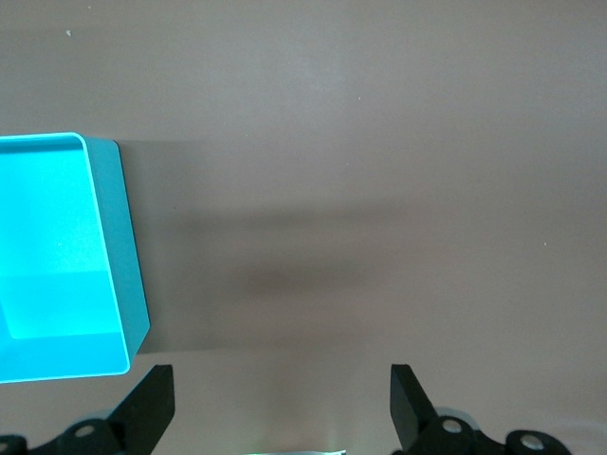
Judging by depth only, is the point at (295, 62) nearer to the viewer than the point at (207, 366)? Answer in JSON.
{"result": true}
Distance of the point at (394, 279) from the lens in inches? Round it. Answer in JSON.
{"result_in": 23}
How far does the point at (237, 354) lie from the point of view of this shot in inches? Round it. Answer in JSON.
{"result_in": 24}
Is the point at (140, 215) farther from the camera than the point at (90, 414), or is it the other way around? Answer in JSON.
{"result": "point at (90, 414)"}
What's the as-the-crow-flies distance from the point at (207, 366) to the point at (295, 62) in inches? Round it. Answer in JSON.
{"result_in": 20}
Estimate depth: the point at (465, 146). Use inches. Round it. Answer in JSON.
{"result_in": 21}
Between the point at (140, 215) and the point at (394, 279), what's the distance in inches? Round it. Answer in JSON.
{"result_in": 16}
